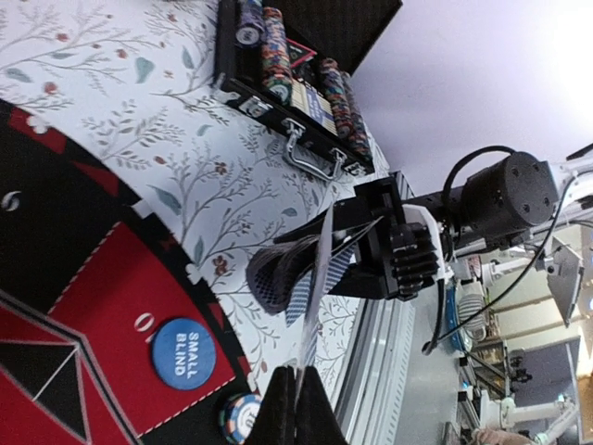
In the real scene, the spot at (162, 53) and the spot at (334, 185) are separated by 27.9 cm, point to point.
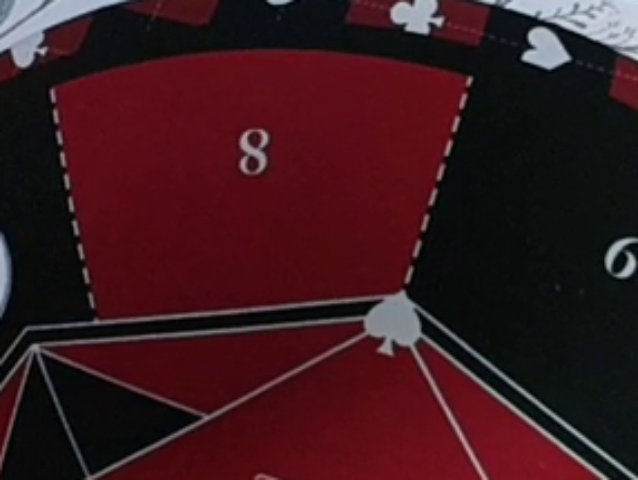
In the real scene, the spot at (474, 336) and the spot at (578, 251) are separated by 3.8 cm, point to point.
